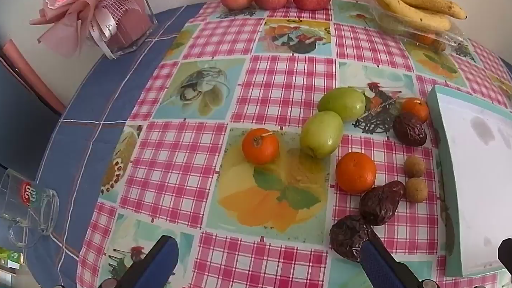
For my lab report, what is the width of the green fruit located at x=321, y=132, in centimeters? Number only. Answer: 3.7
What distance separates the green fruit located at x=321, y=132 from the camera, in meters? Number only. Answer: 0.188
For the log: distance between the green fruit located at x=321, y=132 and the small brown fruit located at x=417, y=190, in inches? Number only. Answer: 4.2
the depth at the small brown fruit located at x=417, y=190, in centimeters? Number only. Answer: 16.9
